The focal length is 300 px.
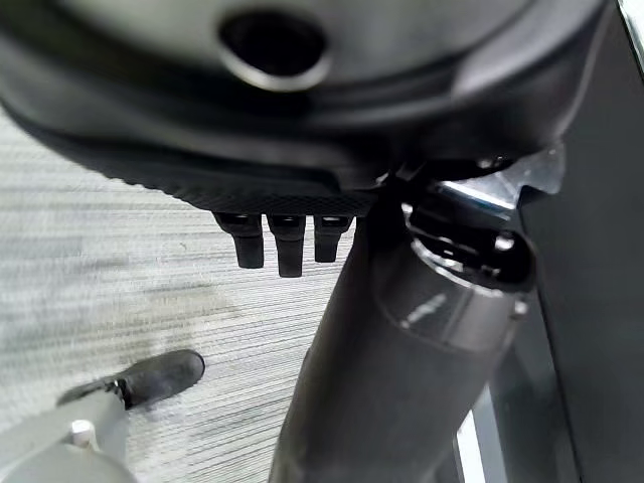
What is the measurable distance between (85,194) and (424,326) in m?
0.660

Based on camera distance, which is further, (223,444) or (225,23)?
(223,444)

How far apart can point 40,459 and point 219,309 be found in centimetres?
41.8

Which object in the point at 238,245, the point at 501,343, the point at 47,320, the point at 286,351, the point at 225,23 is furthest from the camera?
the point at 286,351

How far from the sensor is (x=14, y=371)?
458 mm

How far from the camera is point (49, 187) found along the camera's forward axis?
0.510 m

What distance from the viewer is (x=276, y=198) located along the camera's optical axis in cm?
7.9

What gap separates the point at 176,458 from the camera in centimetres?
53.7

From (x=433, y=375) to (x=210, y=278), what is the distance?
0.590 metres

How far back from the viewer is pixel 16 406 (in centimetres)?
45.4

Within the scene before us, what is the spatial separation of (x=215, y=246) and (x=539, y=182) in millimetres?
607

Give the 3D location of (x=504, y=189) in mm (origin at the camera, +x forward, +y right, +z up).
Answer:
(66, 36, 14)

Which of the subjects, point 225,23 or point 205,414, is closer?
point 225,23

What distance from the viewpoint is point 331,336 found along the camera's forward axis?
81 mm

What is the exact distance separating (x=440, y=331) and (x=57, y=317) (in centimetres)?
64.5

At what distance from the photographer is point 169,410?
1.768 ft

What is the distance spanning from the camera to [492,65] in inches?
1.87

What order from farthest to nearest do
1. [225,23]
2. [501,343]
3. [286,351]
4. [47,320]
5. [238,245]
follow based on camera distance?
[286,351] → [47,320] → [238,245] → [501,343] → [225,23]

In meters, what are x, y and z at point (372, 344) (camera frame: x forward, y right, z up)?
(0.069, 0.008, -0.021)

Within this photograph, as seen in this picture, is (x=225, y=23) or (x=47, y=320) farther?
(x=47, y=320)

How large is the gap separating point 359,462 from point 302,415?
0.79 inches

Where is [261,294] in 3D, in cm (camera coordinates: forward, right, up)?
(63.0, -15.7, -8.6)

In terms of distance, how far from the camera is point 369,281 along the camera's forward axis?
0.228 feet
